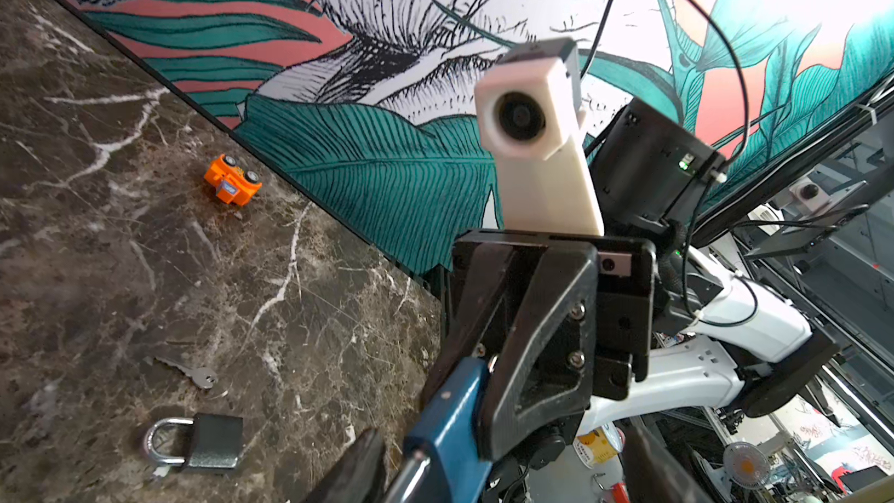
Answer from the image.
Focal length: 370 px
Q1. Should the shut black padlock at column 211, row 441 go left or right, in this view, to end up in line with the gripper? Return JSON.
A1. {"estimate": "right"}

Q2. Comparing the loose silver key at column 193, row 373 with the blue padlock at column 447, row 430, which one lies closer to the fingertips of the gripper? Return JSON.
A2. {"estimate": "blue padlock"}

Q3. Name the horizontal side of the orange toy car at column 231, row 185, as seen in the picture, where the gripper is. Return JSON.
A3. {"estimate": "right"}

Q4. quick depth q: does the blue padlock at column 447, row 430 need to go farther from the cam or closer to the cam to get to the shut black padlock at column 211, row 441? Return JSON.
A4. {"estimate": "farther"}

